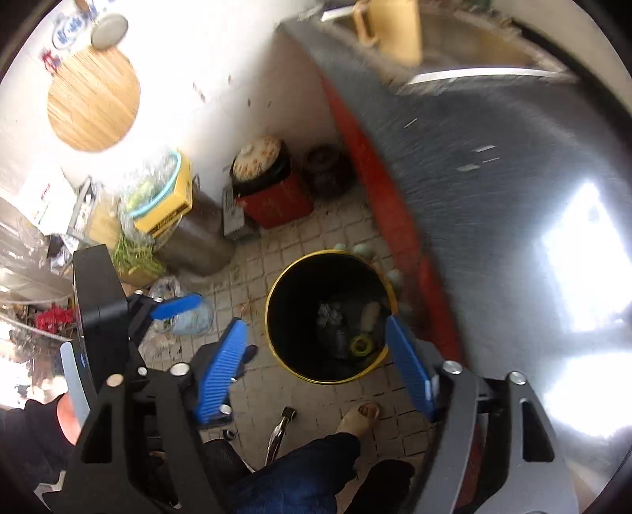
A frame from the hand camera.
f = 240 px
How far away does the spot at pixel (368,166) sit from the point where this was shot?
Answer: Somewhere near 546 mm.
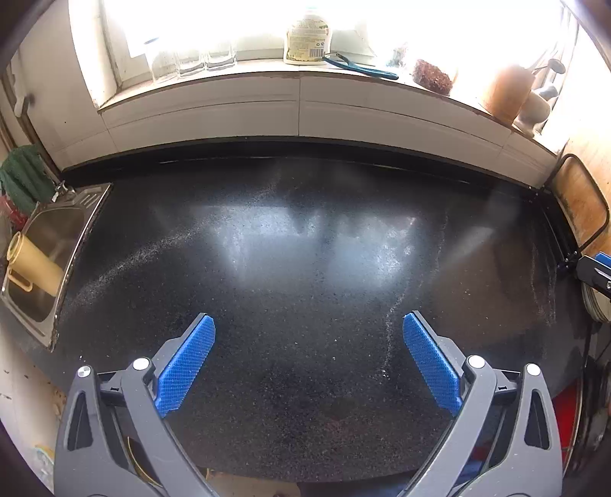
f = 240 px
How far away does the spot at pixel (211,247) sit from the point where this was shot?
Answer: Somewhere near 322 mm.
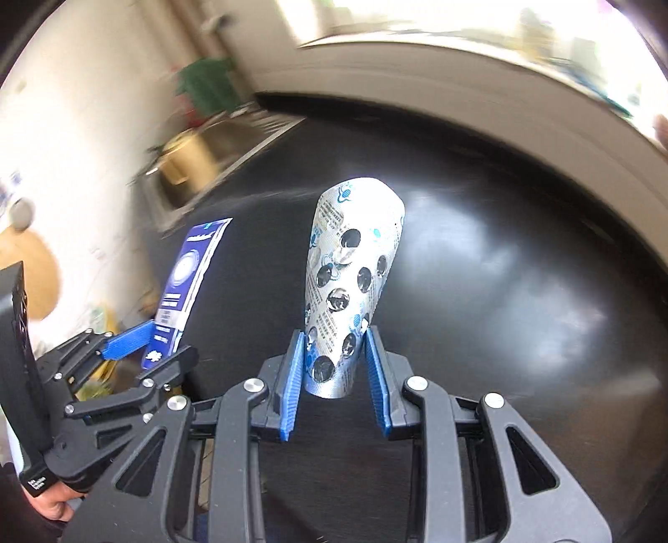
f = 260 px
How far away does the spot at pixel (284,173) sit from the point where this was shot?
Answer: Somewhere near 419 mm.
